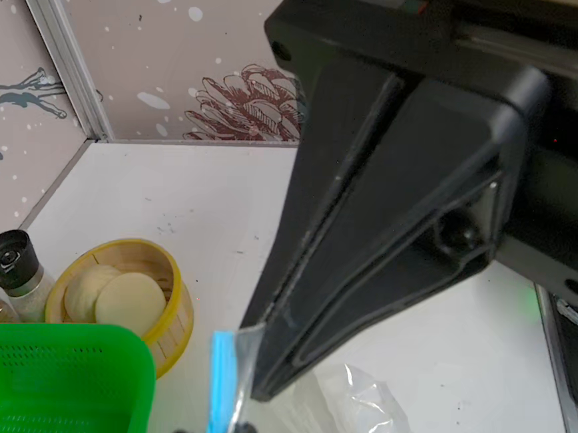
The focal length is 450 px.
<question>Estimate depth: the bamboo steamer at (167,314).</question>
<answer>47.3 cm.</answer>
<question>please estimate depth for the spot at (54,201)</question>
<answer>72.3 cm.</answer>
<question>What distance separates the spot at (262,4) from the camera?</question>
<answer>67.9 cm.</answer>
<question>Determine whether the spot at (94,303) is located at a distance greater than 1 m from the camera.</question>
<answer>No.</answer>
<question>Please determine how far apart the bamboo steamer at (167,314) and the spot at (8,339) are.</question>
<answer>16.7 cm.</answer>
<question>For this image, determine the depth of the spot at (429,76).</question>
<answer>10.4 cm.</answer>
